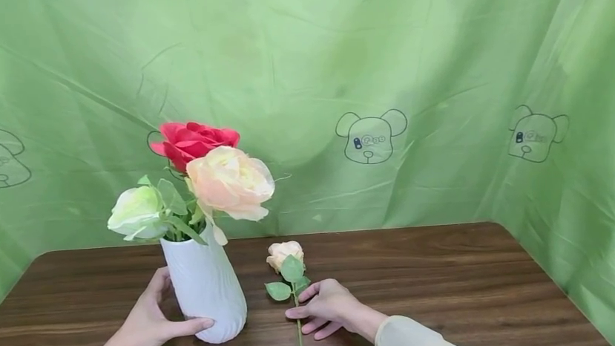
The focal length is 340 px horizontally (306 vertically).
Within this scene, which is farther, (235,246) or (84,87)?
(235,246)

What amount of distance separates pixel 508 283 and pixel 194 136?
60.6cm

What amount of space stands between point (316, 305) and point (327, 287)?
34 mm

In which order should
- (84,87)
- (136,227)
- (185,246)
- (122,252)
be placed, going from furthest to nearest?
(122,252) > (84,87) > (185,246) > (136,227)

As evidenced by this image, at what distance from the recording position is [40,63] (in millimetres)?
494

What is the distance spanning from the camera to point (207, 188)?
0.30 m

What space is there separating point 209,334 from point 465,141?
0.56 m

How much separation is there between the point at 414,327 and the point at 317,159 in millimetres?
335

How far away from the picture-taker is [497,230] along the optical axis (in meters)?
0.74

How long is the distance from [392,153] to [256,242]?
1.143ft

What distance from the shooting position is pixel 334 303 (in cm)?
48.7

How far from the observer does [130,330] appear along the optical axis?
41.6 centimetres

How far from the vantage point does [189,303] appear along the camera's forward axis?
17.23 inches

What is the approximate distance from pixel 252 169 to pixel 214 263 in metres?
0.17

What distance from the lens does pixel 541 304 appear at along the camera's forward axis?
56.4 centimetres

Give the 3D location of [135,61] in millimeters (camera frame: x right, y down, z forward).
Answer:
(-238, -169, 496)

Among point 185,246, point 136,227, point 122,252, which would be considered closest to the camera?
point 136,227

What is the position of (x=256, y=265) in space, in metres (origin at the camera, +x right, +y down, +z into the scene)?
(-0.102, 0.207, 0.676)

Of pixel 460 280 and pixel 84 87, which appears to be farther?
pixel 460 280

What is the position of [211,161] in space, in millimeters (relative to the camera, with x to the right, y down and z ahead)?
(-78, -10, 284)

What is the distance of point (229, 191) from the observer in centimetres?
28.7

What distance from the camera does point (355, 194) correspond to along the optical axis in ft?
2.25
